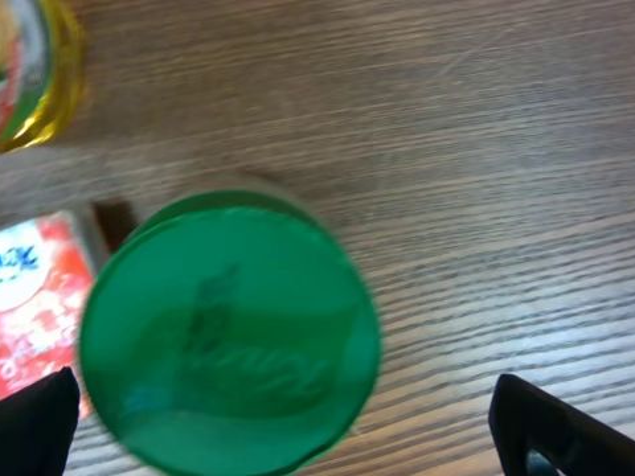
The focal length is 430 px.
- Suppose the green lid at x=230, y=336 and the red pack at x=7, y=282 trade spots. Would the green lid at x=230, y=336 then be the one farther left in the image?
- Yes.
- If I nudge the red pack at x=7, y=282 closer to the green lid at x=230, y=336, which way does it travel in the photo, left or right?
- Right.
- If the green lid at x=230, y=336 were perfectly sharp in this shot, would any blur on the red pack at x=7, y=282 come from it being behind the focus or in front of the focus?
- Behind the focus.
